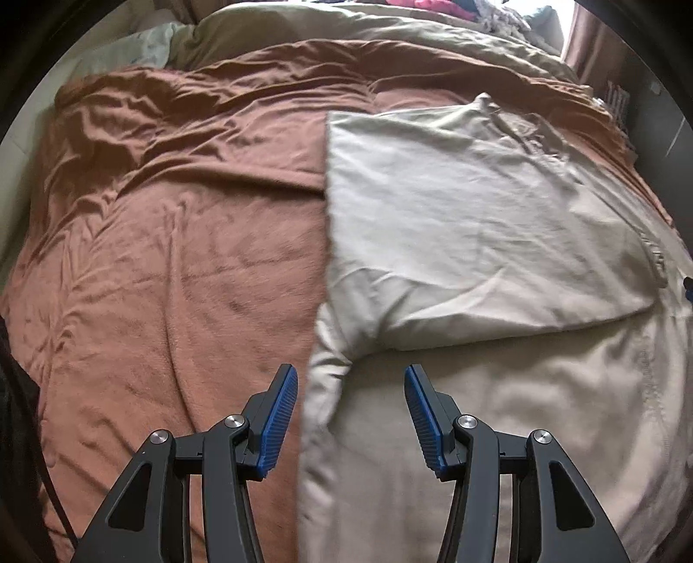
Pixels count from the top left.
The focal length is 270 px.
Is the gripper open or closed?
The gripper is open.
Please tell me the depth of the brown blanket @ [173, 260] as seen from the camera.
19.2 centimeters
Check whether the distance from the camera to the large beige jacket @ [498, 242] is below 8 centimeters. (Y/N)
N
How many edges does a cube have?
A cube has twelve edges.
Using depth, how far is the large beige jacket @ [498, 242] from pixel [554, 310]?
7.2 centimeters
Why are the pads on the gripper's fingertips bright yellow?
The pads on the fingertips are blue, not yellow.
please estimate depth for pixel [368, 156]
23.5 centimeters
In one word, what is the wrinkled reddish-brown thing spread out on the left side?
Cloth
